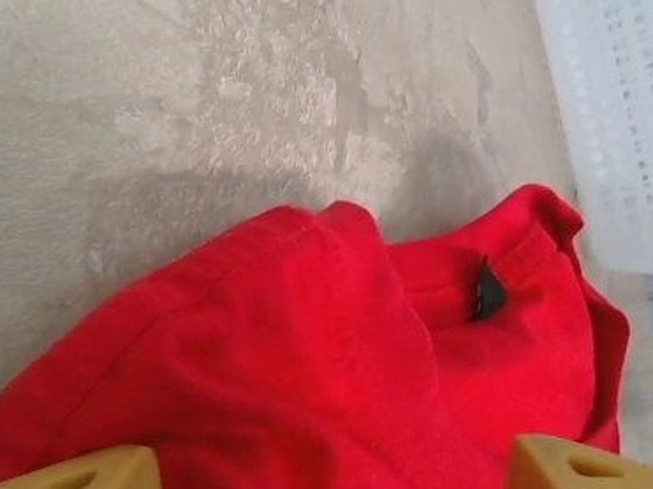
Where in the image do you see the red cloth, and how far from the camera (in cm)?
(344,417), 12.9 cm

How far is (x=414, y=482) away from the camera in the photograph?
0.141 metres

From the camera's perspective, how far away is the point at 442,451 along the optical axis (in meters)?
0.152

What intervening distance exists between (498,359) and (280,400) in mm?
94

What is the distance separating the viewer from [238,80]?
0.161 meters

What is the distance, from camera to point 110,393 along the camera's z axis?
0.320 feet

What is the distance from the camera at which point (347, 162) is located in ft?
0.654

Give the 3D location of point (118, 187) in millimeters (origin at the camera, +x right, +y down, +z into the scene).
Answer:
(-38, -10, 124)

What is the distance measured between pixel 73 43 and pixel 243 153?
48 mm

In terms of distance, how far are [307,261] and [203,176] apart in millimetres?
31

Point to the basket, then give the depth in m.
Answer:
[645,32], 0.394 m

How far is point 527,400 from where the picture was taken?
0.199 m

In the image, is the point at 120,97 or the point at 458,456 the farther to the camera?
the point at 458,456

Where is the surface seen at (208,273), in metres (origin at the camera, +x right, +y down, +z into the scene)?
(-0.020, 0.005, 0.118)

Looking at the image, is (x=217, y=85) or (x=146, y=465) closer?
(x=146, y=465)

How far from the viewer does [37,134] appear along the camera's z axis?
0.366 feet

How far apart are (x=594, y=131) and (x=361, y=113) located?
267 mm

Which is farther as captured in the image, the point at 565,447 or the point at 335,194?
the point at 335,194

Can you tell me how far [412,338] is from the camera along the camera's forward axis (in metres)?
0.153
